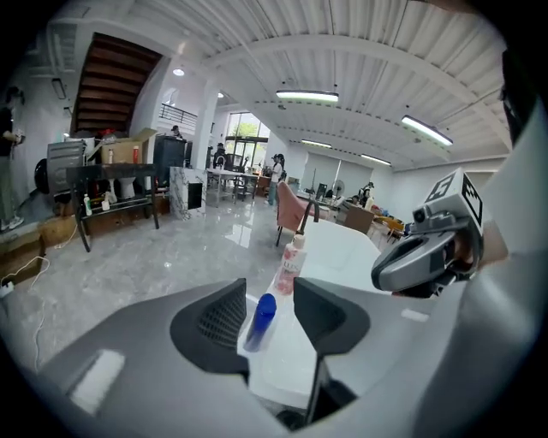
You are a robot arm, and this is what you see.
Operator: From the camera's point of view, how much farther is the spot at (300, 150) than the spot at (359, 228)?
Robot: The depth of the spot at (300, 150) exceeds that of the spot at (359, 228) by 3.12 m.
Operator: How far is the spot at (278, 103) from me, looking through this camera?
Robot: The depth of the spot at (278, 103) is 2.85 m.
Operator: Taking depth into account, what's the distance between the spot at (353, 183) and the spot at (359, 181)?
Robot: The spot at (353, 183) and the spot at (359, 181) are 0.28 m apart.
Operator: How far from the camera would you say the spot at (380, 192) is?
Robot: The image puts the spot at (380, 192) at a depth of 4.64 m.
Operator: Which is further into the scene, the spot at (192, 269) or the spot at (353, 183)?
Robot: For the spot at (192, 269) versus the spot at (353, 183), the deeper object is the spot at (353, 183).
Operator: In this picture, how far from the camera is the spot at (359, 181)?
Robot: The image puts the spot at (359, 181) at a depth of 4.83 m.
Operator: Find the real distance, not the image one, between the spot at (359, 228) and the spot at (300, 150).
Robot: The Euclidean distance from the spot at (359, 228) to the spot at (300, 150) measures 4.43 m.
